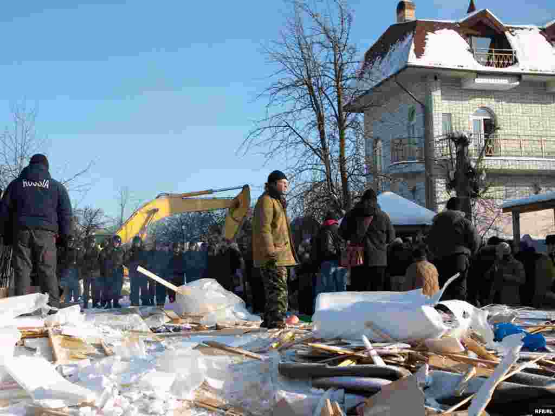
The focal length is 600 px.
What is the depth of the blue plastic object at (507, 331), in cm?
527.3
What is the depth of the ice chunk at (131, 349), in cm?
491.6
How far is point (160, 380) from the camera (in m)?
3.633
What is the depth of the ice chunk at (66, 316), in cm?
554.3
